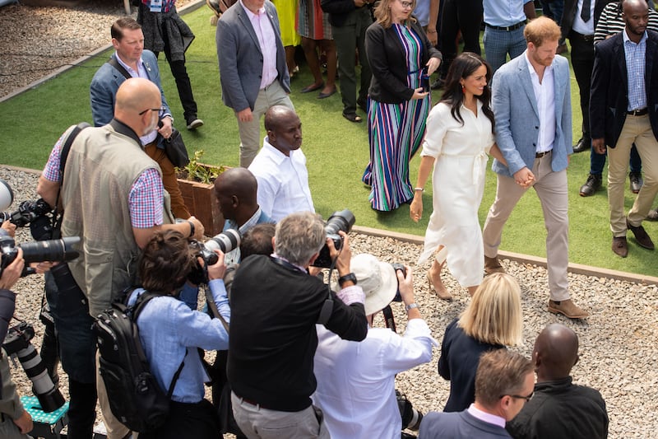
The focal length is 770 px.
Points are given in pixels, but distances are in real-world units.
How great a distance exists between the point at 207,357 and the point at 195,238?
1.49 metres

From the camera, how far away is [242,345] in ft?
11.3

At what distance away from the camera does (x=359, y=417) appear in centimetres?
372

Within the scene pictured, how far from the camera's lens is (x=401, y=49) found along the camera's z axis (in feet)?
23.3

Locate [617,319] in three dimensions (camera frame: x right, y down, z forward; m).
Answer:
(2.25, 0.78, 5.98)

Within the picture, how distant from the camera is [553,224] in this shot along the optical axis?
5938mm

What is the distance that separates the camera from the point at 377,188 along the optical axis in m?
7.55

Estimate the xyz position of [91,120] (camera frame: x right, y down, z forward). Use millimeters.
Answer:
(-2979, -1239, 9617)

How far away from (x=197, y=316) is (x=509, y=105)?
3.14 metres

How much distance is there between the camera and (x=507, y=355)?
3.27m

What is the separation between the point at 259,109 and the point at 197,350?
12.6 feet

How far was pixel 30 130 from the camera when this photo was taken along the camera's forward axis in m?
9.51

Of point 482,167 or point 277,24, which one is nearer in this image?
point 482,167

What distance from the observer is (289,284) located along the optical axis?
338cm

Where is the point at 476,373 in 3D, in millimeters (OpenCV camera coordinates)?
(664, 691, 3443)

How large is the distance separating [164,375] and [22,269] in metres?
0.90

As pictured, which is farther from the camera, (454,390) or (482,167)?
(482,167)

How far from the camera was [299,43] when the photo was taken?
10195 millimetres

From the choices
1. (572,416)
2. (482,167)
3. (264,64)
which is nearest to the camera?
(572,416)

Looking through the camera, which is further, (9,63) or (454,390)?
(9,63)

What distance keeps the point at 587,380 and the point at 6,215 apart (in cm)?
399

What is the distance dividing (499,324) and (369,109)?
4197 mm

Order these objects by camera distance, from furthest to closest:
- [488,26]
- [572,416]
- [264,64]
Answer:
[488,26], [264,64], [572,416]
